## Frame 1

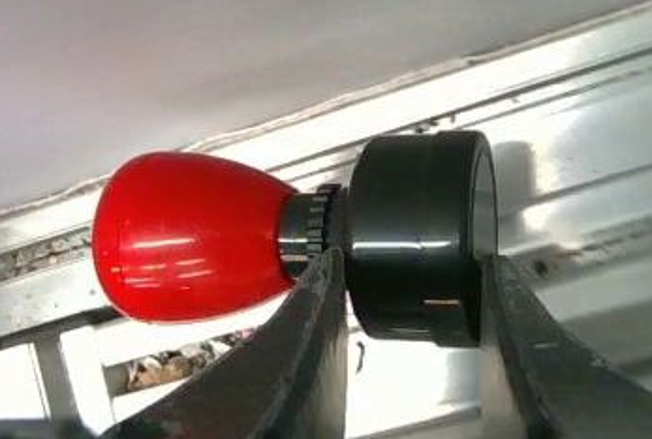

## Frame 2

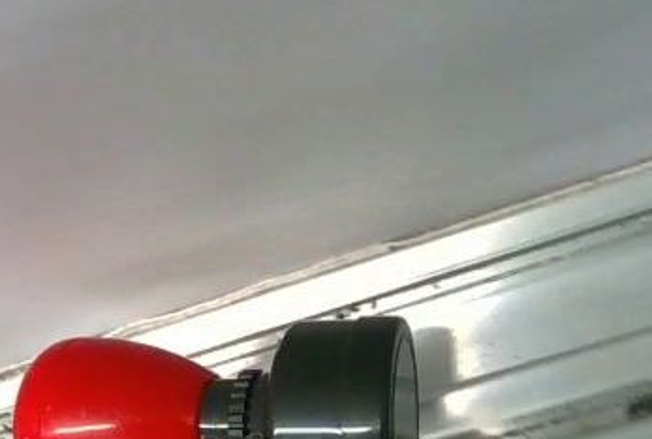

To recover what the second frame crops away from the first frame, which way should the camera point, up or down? Down
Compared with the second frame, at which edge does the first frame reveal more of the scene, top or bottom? Bottom
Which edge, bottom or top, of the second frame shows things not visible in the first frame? Top
